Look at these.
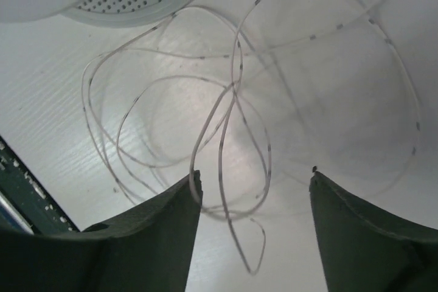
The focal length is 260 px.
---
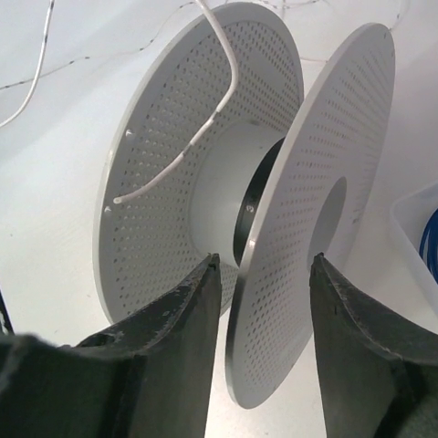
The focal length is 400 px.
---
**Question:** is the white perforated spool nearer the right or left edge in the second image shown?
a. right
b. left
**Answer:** a

